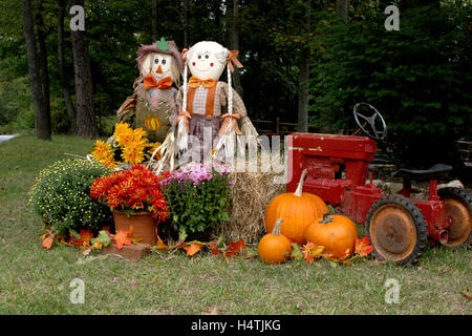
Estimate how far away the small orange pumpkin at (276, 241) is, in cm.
343.6
